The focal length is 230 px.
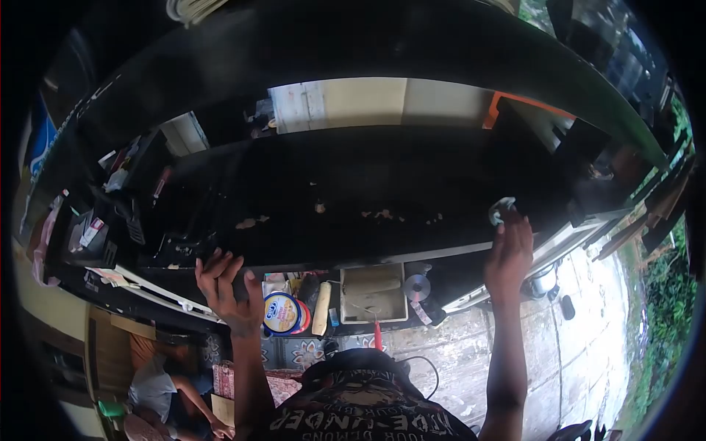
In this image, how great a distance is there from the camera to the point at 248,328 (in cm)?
28.7

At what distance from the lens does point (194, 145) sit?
51.5 cm

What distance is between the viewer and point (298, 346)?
1331 millimetres

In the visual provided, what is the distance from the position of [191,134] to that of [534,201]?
0.915 meters

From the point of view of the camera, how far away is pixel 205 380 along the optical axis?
81.1 centimetres

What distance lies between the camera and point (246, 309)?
284 mm

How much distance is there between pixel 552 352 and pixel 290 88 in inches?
98.09

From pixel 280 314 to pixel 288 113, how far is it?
611mm

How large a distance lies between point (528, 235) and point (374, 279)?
2.528ft

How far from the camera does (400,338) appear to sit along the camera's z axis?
137.1cm

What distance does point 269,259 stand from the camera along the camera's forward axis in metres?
0.965

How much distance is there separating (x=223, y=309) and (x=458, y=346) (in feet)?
5.173

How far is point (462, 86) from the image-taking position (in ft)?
1.561

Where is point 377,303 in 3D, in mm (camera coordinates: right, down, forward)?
(82, 344, 949)

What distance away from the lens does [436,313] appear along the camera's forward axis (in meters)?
0.917

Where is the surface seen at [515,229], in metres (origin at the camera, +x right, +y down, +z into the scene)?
(0.238, 0.007, 0.284)

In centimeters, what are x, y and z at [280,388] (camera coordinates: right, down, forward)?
(-37.9, 79.4, 83.6)

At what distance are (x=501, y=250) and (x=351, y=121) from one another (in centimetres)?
48.3
